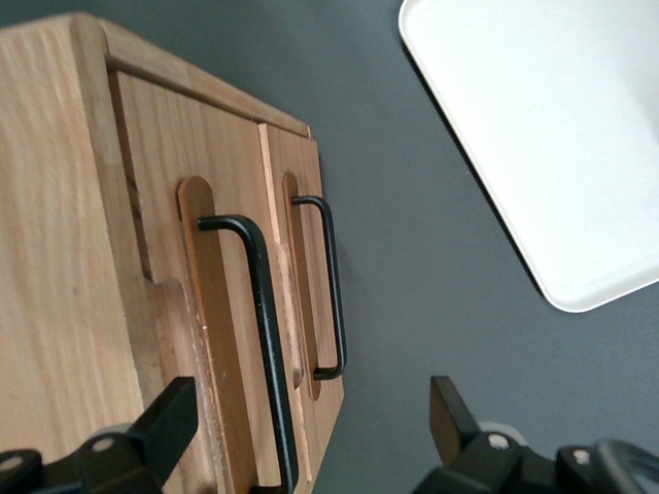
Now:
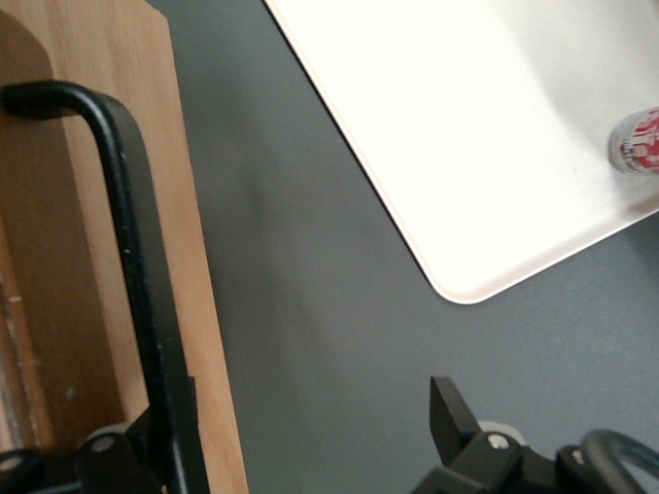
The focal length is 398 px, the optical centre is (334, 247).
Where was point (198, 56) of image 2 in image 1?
[351, 99]
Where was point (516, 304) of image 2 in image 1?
[617, 314]
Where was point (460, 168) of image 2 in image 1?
[575, 198]
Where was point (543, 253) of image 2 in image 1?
[645, 272]
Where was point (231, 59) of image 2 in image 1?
[379, 102]
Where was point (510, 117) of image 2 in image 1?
[623, 157]
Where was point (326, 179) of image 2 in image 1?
[456, 204]
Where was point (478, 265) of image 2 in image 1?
[585, 280]
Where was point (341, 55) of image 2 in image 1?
[476, 101]
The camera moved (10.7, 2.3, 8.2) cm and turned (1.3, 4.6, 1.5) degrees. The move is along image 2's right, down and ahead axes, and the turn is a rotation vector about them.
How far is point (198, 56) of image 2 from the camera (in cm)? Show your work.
Match in image 1: (351, 99)
Lens distortion: small
With the camera's turn undone = (351, 99) rotated by (-1.3, -4.6, -1.5) degrees = (315, 109)
Disparity in x = 315 - 198 = 117 px
Pixels from centre = 315 - 334 = -19 px
Depth = (focal length * move right - pixels from centre * move ahead) / disparity = (398 * 10.7 - (-19) * 8.2) / 117 = (4258.6 - (-155.8)) / 117 = 4414.4 / 117 = 37.7 cm
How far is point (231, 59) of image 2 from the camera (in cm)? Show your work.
Match in image 1: (379, 102)
Lens distortion: small
With the camera's turn undone = (379, 102) rotated by (-1.3, -4.6, -1.5) degrees = (343, 112)
Disparity in x = 343 - 231 = 112 px
Pixels from centre = 343 - 334 = 9 px
Depth = (focal length * move right - pixels from centre * move ahead) / disparity = (398 * 10.7 - 9 * 8.2) / 112 = (4258.6 - 73.8) / 112 = 4184.8 / 112 = 37.4 cm
